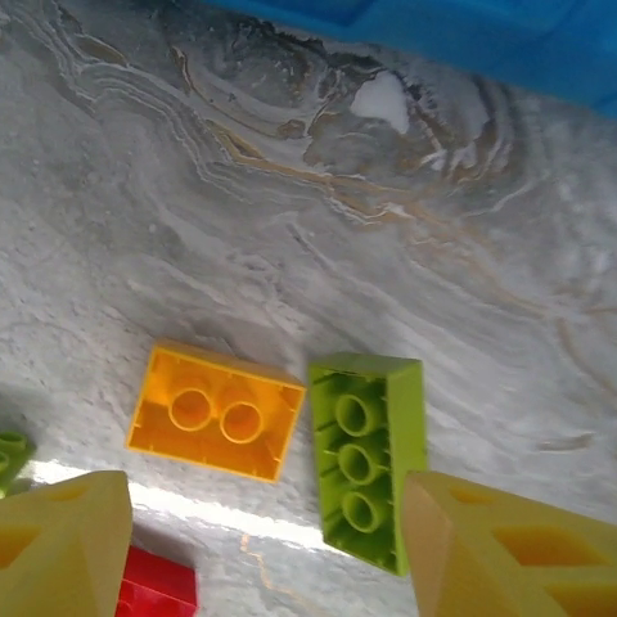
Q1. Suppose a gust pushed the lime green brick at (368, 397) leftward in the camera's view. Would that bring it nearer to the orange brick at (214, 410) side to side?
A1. yes

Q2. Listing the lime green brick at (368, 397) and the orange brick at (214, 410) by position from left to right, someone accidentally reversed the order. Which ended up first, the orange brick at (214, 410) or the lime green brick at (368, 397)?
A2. the lime green brick

